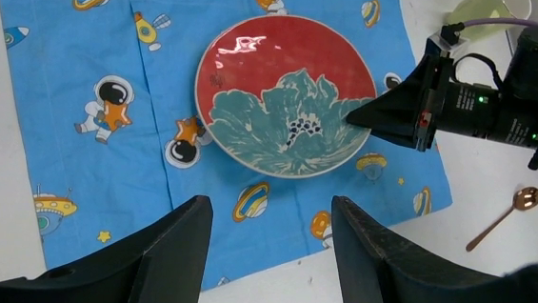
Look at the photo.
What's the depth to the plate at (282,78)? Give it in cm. Depth: 46.4 cm.
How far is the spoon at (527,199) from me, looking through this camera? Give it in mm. Somewhere near 675 mm.
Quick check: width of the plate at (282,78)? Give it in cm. Best guess: 19.2 cm.
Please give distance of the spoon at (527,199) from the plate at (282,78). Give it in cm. Close to 52.3 cm.
